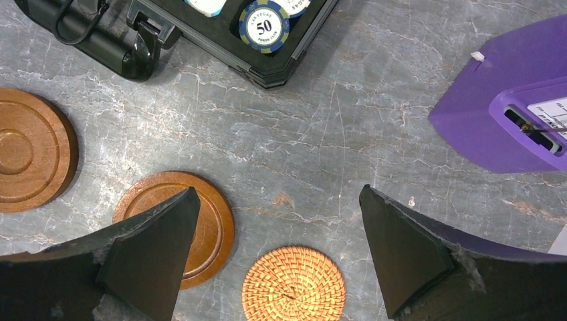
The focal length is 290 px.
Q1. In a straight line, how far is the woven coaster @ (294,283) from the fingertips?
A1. 16 centimetres

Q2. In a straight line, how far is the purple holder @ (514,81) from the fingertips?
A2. 19 centimetres

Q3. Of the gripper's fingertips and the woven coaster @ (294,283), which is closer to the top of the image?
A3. the gripper's fingertips

